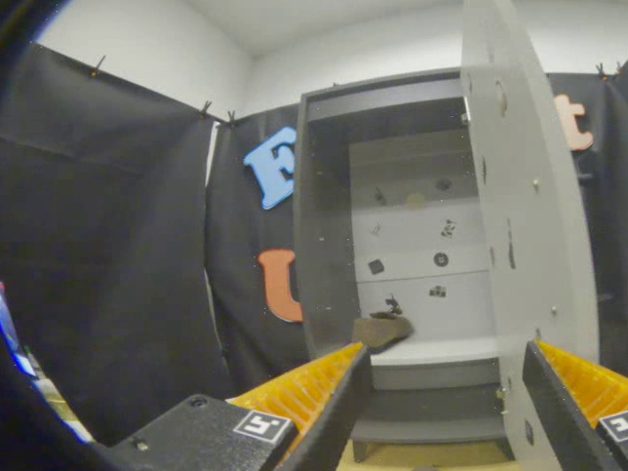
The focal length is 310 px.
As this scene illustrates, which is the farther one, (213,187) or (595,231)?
(213,187)

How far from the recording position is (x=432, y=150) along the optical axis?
0.805 meters

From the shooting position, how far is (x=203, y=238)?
132.9 cm

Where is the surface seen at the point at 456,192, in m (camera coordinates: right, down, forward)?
(0.372, -0.132, 0.760)

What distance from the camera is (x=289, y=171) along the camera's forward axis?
4.108 feet

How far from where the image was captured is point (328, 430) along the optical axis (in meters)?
0.090

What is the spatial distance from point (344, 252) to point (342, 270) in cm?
5.9

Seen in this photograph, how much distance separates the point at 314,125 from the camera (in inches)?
27.48

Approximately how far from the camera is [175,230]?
122.3 centimetres

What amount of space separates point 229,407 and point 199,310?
1.267m

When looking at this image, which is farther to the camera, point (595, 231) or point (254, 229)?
point (254, 229)

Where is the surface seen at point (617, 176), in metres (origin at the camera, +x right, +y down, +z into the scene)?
(1.016, -0.237, 0.683)

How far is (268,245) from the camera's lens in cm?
124.3

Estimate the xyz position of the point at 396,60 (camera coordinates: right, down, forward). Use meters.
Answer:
(0.351, -1.081, 1.417)

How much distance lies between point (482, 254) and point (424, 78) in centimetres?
51.3

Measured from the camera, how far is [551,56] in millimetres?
899

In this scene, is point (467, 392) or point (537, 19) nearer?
point (467, 392)

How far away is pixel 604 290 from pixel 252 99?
2204mm

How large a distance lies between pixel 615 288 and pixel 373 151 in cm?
97.4

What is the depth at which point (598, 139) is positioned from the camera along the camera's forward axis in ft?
2.370

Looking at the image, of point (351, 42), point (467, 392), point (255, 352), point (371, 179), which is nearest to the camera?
point (467, 392)

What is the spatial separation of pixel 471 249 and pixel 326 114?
52.3 centimetres

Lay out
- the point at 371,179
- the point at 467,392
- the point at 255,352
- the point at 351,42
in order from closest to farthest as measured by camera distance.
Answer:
the point at 467,392 → the point at 371,179 → the point at 255,352 → the point at 351,42
